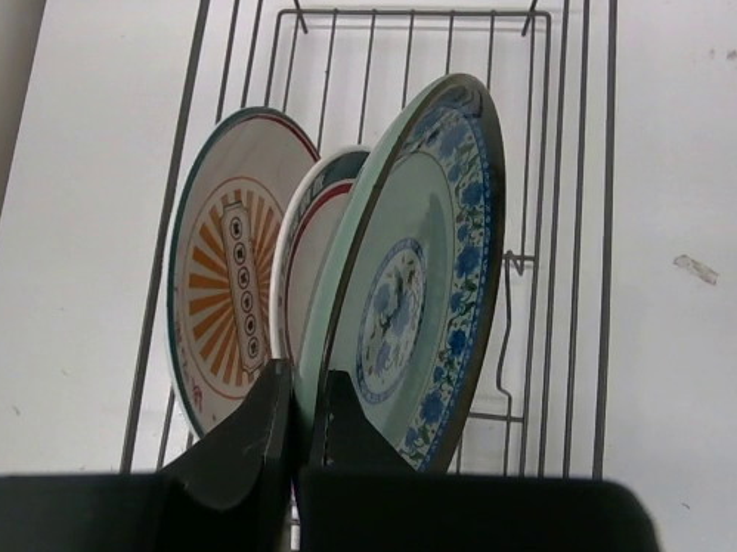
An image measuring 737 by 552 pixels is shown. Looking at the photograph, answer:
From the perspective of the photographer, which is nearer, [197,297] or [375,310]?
[375,310]

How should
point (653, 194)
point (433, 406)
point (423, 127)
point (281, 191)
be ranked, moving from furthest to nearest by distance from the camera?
point (653, 194)
point (281, 191)
point (433, 406)
point (423, 127)

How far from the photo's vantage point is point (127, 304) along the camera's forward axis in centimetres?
44.3

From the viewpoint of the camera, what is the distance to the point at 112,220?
0.46 meters

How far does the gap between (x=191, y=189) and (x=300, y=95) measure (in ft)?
0.81

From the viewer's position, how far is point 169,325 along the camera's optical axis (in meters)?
0.23

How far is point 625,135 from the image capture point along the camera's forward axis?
17.47 inches

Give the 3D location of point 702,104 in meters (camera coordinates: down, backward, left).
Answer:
(-0.125, -0.444, -0.244)

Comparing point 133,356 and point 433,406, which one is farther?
point 133,356

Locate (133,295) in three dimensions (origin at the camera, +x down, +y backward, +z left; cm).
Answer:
(1.6, -44.4, 18.4)

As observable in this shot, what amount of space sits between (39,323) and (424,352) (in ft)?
1.20

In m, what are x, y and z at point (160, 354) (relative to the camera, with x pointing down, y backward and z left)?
(0.060, -0.430, 0.159)

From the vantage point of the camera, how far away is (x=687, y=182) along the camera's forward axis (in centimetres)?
43.1

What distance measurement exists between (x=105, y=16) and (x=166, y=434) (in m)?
0.37

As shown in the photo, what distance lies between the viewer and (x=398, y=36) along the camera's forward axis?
0.48 metres

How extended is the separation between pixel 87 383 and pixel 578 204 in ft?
1.28

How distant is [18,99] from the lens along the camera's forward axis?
19.83 inches

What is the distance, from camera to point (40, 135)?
48.7 centimetres

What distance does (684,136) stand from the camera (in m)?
0.44

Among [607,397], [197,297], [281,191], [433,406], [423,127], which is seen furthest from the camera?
[607,397]

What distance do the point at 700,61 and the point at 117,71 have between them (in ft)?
1.52

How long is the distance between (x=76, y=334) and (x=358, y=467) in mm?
428

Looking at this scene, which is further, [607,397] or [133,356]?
[133,356]
